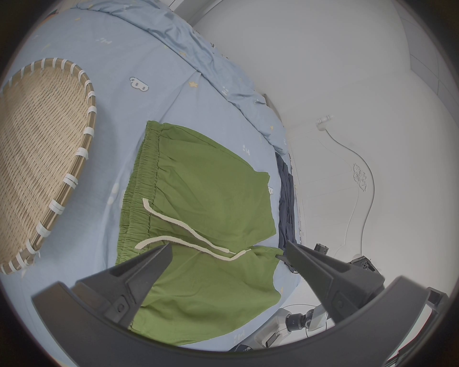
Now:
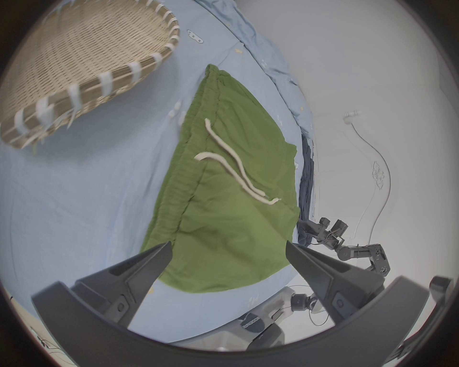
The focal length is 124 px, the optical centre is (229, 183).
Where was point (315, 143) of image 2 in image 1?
[292, 155]
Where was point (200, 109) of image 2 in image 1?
[136, 189]
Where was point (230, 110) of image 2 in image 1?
[171, 176]
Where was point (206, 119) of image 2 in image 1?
[143, 199]
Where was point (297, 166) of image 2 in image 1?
[271, 191]
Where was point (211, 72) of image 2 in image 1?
[147, 135]
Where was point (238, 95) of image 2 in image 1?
[187, 146]
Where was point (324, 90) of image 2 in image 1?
[295, 100]
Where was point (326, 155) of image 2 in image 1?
[305, 167]
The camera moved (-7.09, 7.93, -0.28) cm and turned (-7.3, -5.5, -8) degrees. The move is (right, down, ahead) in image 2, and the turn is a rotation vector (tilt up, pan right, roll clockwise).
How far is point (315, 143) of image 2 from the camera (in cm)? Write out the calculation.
Same point in image 1: (292, 155)
Lens distortion: too large to triangulate
Estimated depth ≈ 105.0 cm
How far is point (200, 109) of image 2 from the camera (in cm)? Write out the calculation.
Same point in image 1: (136, 189)
Lens distortion: too large to triangulate
Estimated depth ≈ 16.1 cm
